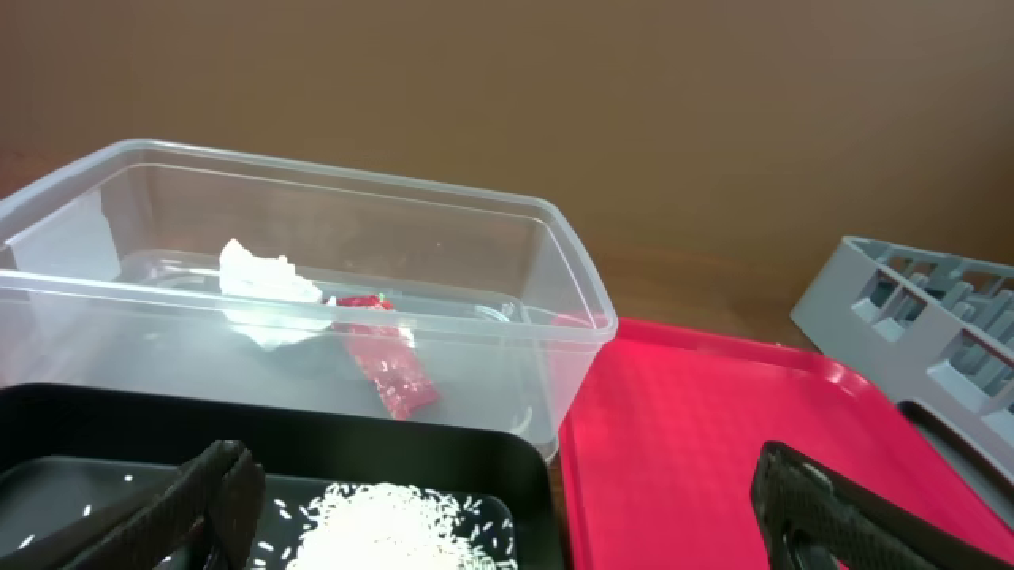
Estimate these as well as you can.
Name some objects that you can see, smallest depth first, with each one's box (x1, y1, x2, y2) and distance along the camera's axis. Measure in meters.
black tray: [0, 385, 564, 568]; 0.249 m
red plastic packet: [331, 294, 439, 420]; 0.257 m
crumpled white tissue: [219, 239, 331, 350]; 0.326 m
clear plastic container: [0, 141, 616, 456]; 0.332 m
red tray: [561, 318, 1014, 570]; 0.355 m
gray plastic basket: [792, 238, 1014, 481]; 0.416 m

